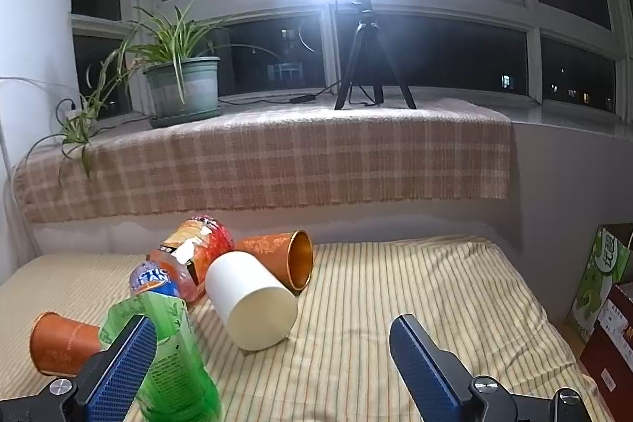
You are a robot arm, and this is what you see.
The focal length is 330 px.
Question: Before I pick it up, is the white cup wider than 3 centimetres? Write 1 for yes and 0 for no.
Answer: 1

Question: How do the white cup and the green bottle compare, which is closer to the camera?
Answer: The green bottle is closer to the camera.

Question: how long the white cup in real life
Give it in centimeters.
Answer: Estimated 11.0 centimetres.

